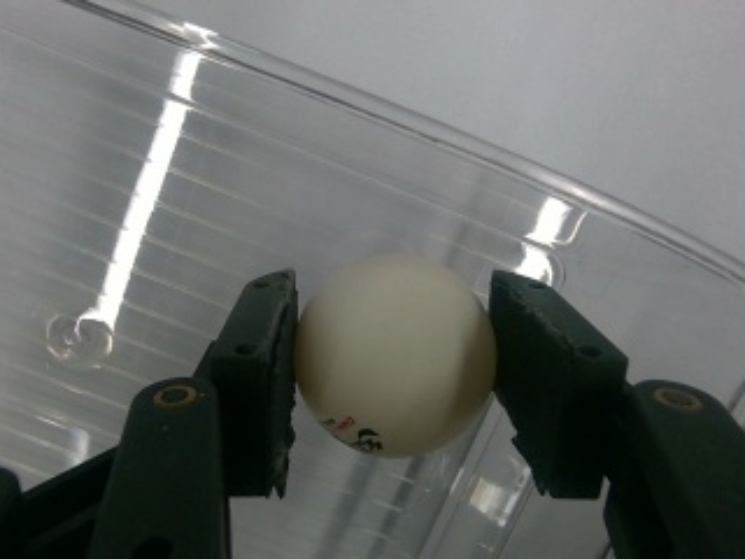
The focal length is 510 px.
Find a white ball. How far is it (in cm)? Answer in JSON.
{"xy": [394, 345], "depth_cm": 8.1}
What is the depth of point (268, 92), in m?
0.142
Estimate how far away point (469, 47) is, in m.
0.140
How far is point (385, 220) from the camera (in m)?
0.146
